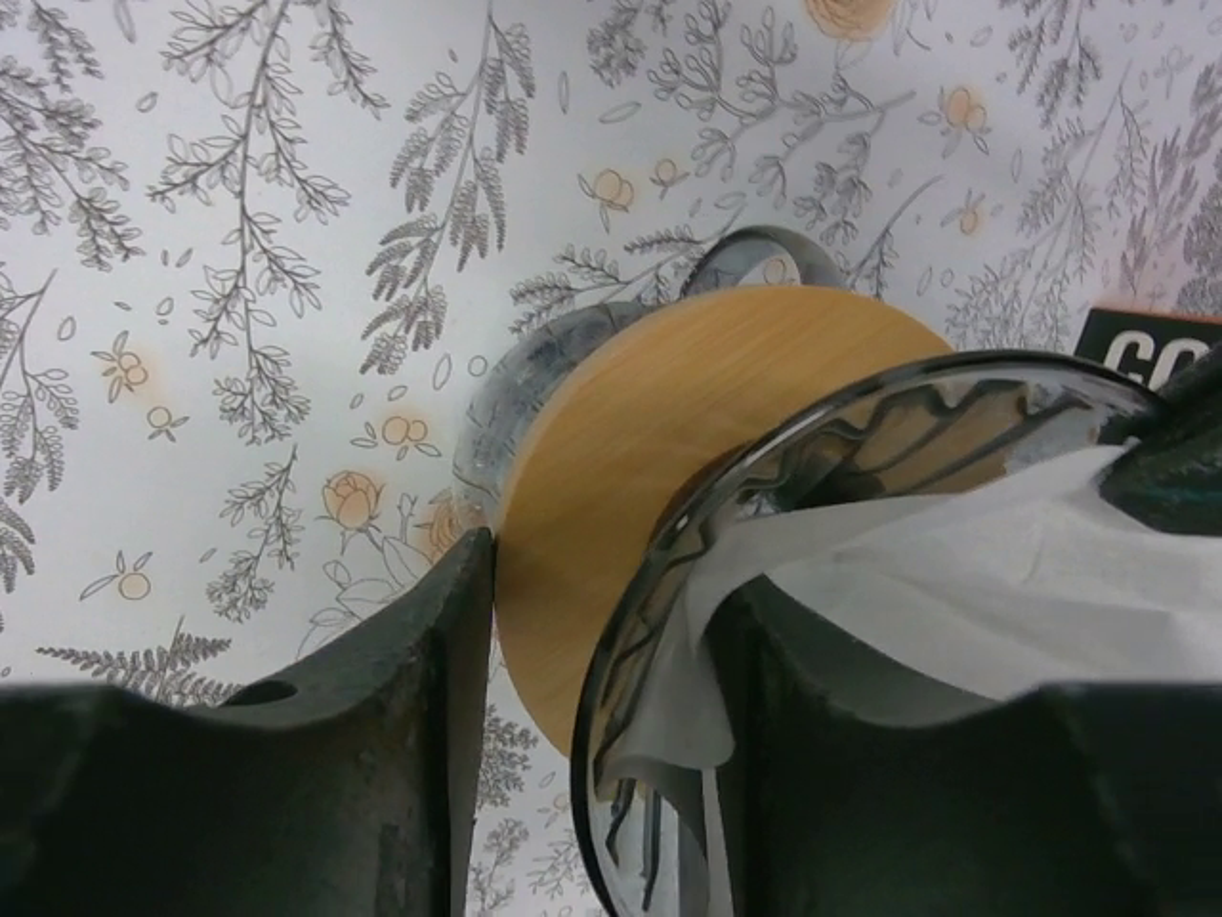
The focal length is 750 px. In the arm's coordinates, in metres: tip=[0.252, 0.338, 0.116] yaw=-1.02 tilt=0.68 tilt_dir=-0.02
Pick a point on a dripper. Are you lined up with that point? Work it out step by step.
Dripper: at (659, 558)
Where the gripper would land, going straight down: (597, 549)
Error right in the picture ≈ -0.002 m
Error up in the picture ≈ 0.012 m
Picture right, in the arm's axes = (cos(yaw), sin(yaw)) = (cos(-1.02), sin(-1.02)) = (0.523, -0.852)
Picture up, in the arm's axes = (-sin(yaw), cos(yaw)) = (0.852, 0.523)
Move = error right × picture right + error up × picture up = -0.002 × (0.523, -0.852) + 0.012 × (0.852, 0.523) = (0.009, 0.008) m
New position = tip + move = (0.252, 0.338) + (0.009, 0.008) = (0.261, 0.346) m
Length of the move = √(0.009² + 0.008²) = 0.012 m
Lined up (within 0.02 m)? 0.012 < 0.02, so yes
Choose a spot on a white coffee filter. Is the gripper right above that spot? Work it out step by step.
White coffee filter: at (955, 554)
Where the gripper would land, going straight down: (597, 549)
Error right in the picture ≈ 0.042 m
Error up in the picture ≈ 0.011 m
Picture right, in the arm's axes = (cos(yaw), sin(yaw)) = (cos(-1.02), sin(-1.02)) = (0.523, -0.852)
Picture up, in the arm's axes = (-sin(yaw), cos(yaw)) = (0.852, 0.523)
Move = error right × picture right + error up × picture up = 0.042 × (0.523, -0.852) + 0.011 × (0.852, 0.523) = (0.031, -0.030) m
New position = tip + move = (0.252, 0.338) + (0.031, -0.030) = (0.283, 0.308) m
Length of the move = √(0.031² + (-0.030)²) = 0.043 m
Lined up (within 0.02 m)? 0.043 ≥ 0.02, so no
